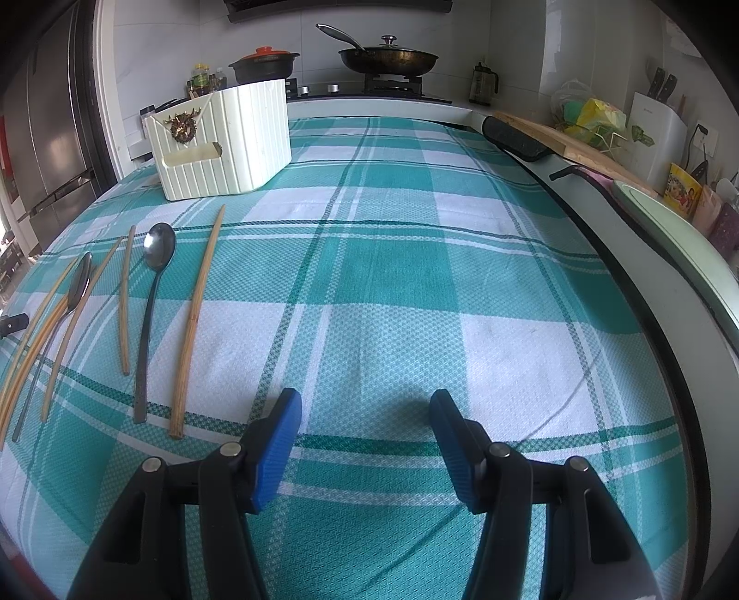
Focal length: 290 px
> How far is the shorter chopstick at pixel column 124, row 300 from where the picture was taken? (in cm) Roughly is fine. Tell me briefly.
Maybe 16 centimetres.
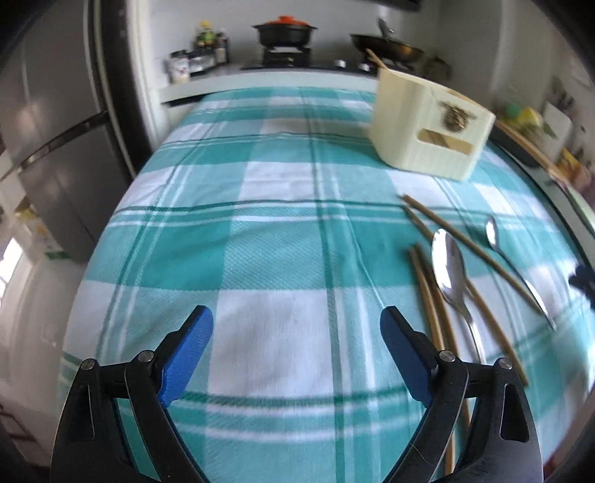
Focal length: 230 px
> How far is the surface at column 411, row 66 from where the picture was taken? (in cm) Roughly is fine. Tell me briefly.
Maybe 64 centimetres.
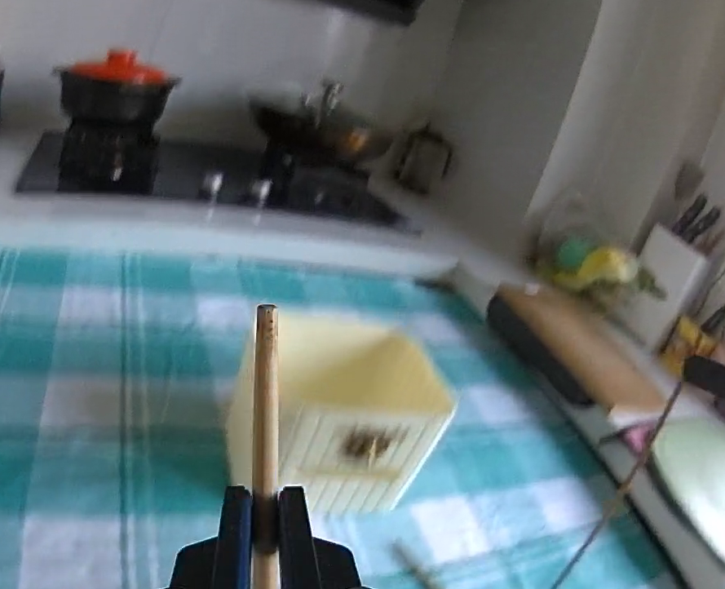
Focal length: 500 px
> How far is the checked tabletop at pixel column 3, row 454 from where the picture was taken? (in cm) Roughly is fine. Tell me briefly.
Maybe 33 centimetres.
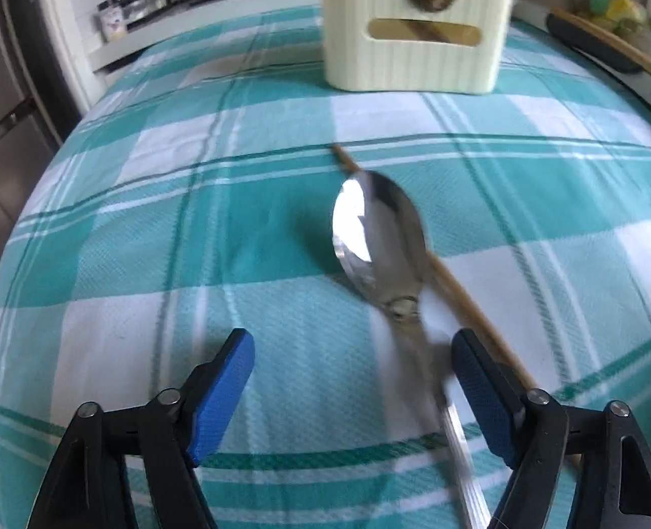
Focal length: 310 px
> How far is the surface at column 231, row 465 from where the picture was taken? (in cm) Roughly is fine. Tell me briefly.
Maybe 10 centimetres.
